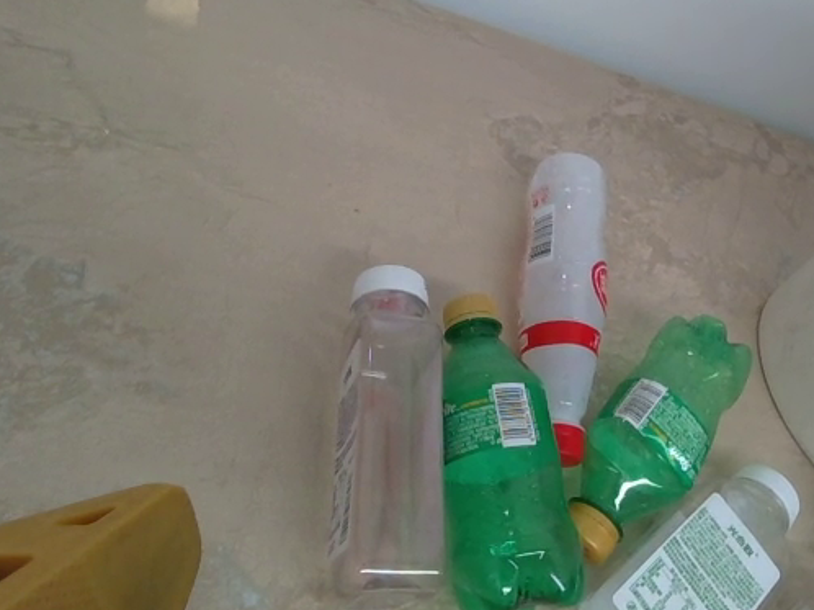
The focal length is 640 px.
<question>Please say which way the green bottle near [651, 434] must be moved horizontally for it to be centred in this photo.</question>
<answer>Left</answer>
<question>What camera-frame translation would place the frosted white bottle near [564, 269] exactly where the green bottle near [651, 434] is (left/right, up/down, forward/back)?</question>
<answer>41 mm right / 88 mm down / 49 mm back</answer>
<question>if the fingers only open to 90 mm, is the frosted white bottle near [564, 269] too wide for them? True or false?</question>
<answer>False</answer>
